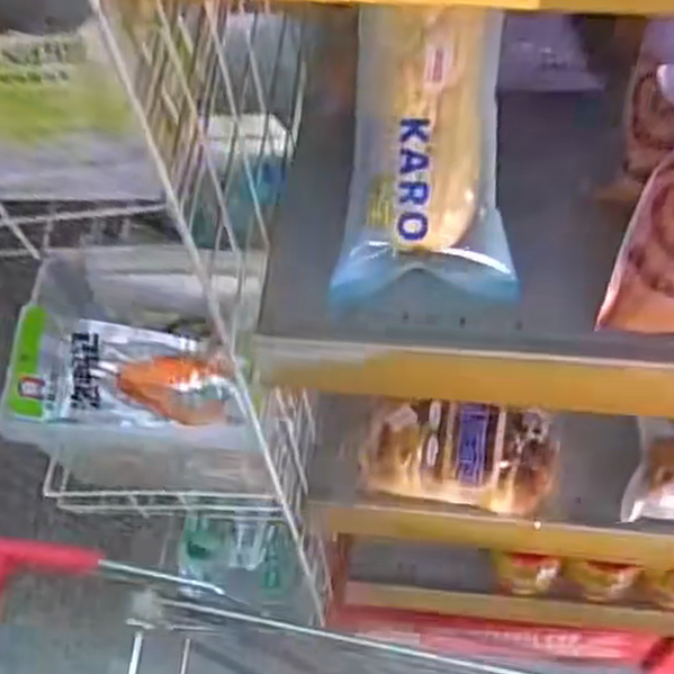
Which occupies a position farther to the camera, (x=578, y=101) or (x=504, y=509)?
(x=504, y=509)

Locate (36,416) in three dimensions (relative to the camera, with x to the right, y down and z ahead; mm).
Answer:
(-210, 58, 646)

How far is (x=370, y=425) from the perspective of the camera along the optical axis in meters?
0.765

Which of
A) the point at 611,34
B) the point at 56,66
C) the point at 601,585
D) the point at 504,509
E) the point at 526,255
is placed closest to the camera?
the point at 56,66

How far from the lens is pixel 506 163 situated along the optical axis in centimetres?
61.6

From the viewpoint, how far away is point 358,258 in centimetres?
53.6

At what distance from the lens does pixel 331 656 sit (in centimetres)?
76.5

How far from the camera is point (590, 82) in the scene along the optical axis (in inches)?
22.75

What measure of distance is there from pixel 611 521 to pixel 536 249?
0.859 feet

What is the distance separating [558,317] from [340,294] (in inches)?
6.46

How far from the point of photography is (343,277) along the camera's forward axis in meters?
0.537

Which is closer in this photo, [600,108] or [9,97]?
[9,97]

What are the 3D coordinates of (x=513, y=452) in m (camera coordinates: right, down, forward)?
(0.147, 0.096, 0.727)

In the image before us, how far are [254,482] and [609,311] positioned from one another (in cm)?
32.2

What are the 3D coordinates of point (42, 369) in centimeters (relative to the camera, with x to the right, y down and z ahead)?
(-21.1, 2.6, 66.3)

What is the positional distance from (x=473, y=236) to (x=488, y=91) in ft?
0.281

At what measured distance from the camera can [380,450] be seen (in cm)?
75.7

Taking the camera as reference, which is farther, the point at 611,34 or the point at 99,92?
the point at 611,34

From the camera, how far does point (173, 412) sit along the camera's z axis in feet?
2.251

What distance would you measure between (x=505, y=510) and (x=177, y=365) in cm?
28.9

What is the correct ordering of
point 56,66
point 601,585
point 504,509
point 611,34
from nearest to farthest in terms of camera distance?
point 56,66, point 611,34, point 504,509, point 601,585

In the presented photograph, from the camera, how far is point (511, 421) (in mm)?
729

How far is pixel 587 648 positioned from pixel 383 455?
573mm
